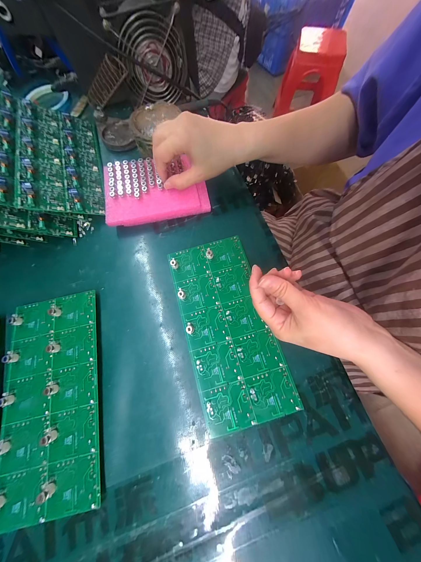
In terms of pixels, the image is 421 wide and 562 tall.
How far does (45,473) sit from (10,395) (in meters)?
0.092

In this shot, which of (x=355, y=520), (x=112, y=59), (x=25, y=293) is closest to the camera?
(x=355, y=520)

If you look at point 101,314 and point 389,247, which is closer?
point 389,247

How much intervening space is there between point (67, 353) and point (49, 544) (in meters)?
0.177

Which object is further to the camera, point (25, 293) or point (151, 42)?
point (151, 42)

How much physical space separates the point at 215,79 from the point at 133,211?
743mm

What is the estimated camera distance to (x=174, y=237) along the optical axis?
28.7cm

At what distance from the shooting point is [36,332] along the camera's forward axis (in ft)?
0.769

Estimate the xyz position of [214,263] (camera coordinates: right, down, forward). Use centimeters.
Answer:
(0.5, -2.6, 26.0)

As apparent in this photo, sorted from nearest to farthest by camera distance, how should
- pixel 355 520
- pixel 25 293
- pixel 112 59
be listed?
pixel 355 520
pixel 25 293
pixel 112 59

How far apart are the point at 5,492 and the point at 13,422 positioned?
61 mm

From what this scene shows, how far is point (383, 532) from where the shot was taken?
172 millimetres

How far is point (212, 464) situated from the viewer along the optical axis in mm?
193

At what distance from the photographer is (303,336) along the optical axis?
17.6 centimetres

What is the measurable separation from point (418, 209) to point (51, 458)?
0.445 metres

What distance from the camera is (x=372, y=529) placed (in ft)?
0.567

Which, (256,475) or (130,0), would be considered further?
(130,0)

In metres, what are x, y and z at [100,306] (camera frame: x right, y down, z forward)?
(-0.152, 0.035, 0.252)

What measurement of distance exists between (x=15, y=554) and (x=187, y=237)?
1.257 ft

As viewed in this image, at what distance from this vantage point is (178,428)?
0.670ft

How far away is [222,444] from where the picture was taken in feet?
0.650

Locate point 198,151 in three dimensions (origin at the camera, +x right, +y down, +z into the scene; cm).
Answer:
(-1.5, -16.5, 23.3)

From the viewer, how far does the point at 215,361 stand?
0.714 ft
